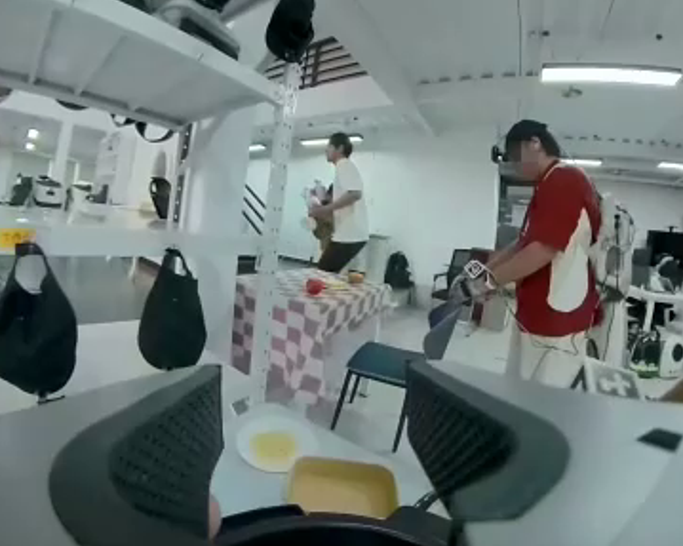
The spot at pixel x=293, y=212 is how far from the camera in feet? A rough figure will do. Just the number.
15
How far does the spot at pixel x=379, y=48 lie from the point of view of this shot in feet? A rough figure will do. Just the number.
7
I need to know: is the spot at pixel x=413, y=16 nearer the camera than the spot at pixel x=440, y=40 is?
yes
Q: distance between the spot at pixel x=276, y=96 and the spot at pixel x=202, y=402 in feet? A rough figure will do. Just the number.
3
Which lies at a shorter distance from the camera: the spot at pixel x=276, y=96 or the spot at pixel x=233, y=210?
spot at pixel x=276, y=96
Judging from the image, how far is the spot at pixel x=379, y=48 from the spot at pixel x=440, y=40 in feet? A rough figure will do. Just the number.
2
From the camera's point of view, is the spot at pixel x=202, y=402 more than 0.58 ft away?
no
